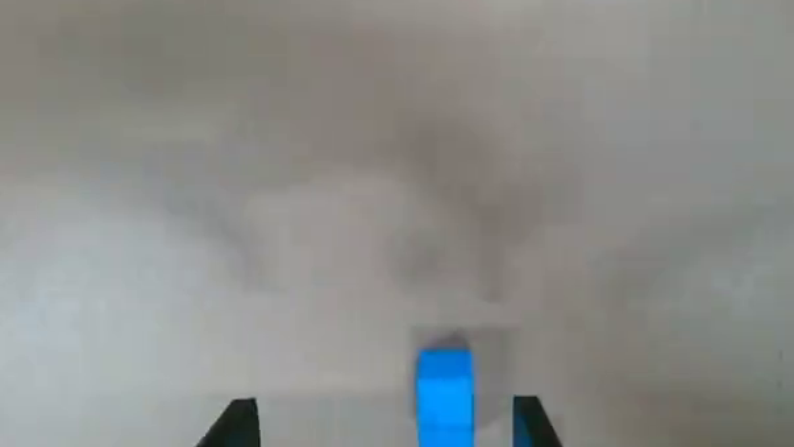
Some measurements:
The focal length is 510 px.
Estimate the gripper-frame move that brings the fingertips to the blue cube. right: 1.8 centimetres, down: 0.7 centimetres and forward: 1.3 centimetres
